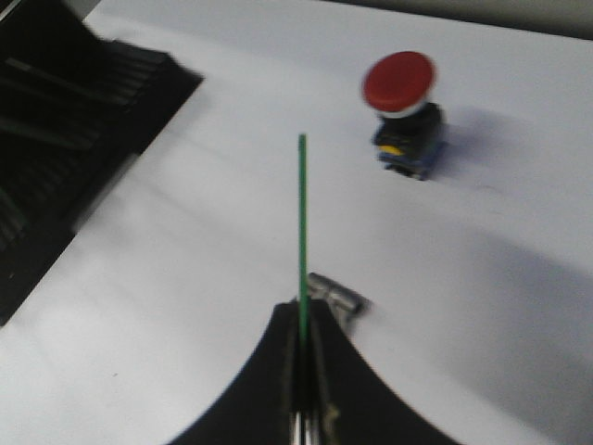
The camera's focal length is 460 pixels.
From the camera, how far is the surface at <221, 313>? Estimated at 30.6 cm.
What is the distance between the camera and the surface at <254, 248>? 32.1 cm, roughly.
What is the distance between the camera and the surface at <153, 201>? About 38.2 cm from the camera.
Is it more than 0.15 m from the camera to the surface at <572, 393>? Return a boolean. True
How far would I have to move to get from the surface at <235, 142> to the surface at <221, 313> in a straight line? Roughly 14.5 cm.
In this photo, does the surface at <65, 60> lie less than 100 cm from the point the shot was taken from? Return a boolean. True
